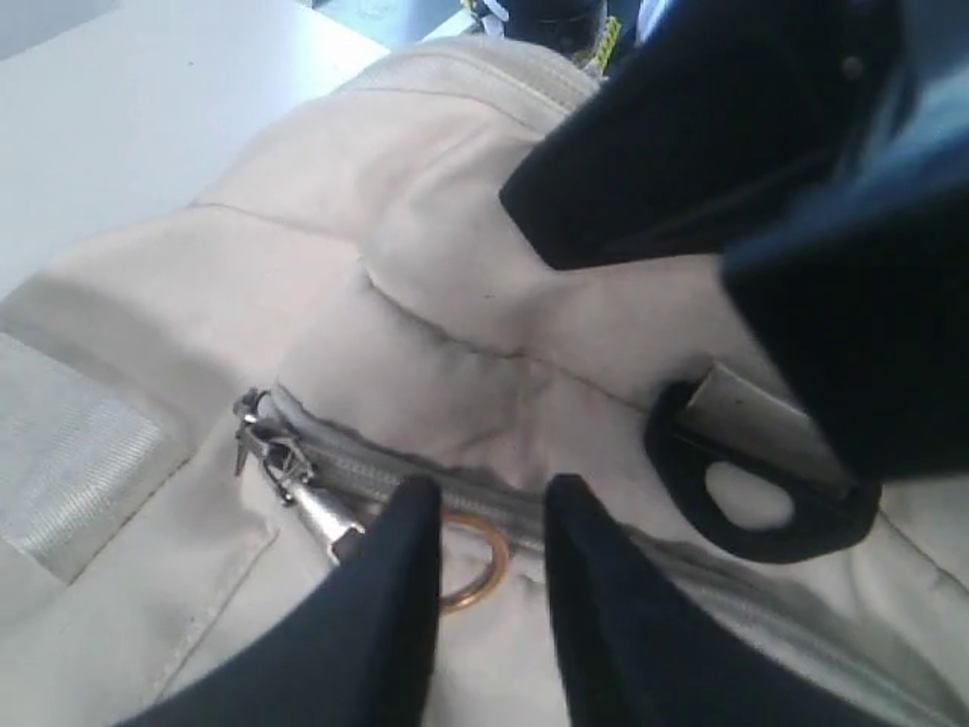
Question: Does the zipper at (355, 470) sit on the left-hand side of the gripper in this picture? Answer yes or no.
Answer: yes

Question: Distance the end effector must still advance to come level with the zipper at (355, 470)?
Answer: 4 centimeters

